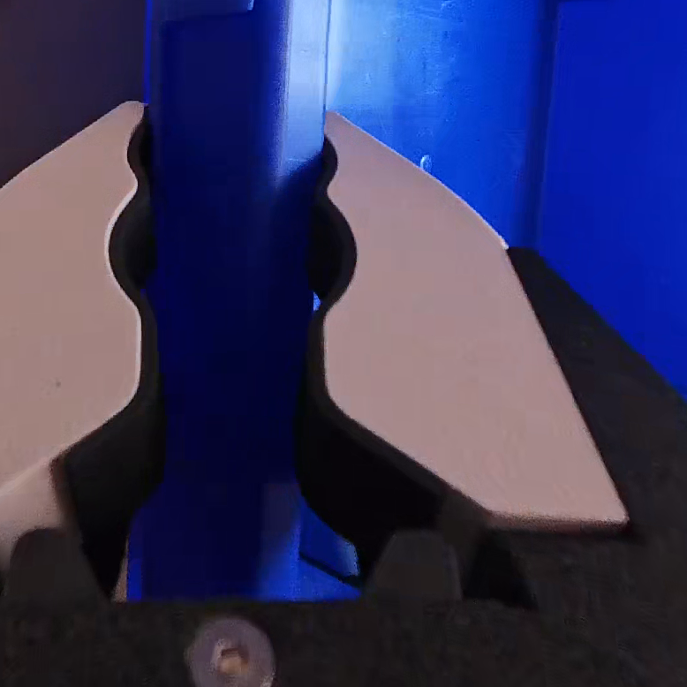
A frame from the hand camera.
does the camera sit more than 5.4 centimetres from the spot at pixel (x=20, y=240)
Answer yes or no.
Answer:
Yes.
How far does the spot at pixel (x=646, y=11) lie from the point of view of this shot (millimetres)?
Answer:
I'd estimate 314 millimetres.
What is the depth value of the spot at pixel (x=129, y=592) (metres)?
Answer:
Approximately 0.150 metres.
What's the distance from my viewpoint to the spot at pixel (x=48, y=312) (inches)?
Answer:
Somewhere near 3.2 inches.
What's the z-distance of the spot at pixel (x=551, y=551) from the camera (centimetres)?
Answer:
7.0 centimetres.
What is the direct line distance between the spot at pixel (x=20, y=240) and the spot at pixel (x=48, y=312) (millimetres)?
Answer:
Straight line: 15 millimetres.
